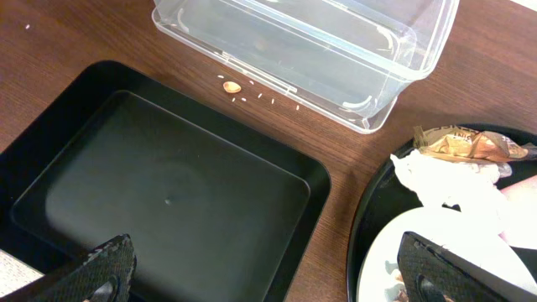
[request] select one, left or right: which side of the black rectangular tray at <131, 163> is the small black tray at <388, 200> on in the picture?
A) right
B) left
[reply] A
[request] Moving 30 cm along the pointing direction, do the gripper's fingertips overshoot the small black tray at <388, 200>?
A) No
B) Yes
[reply] B
